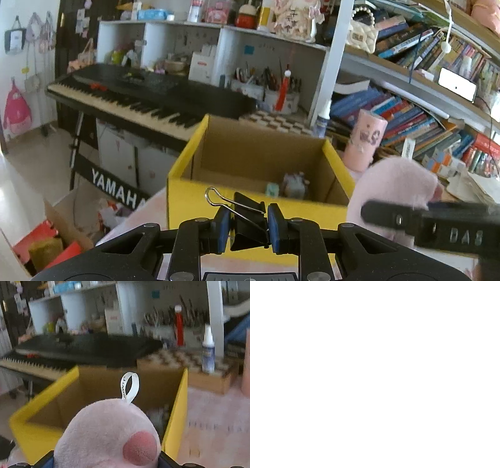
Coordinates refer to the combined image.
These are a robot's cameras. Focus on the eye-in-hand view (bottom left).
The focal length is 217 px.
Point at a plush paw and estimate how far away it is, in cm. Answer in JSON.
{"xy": [110, 462], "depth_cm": 10.8}
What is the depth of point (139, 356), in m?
0.676
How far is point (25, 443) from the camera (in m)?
0.322
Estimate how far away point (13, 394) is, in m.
2.498
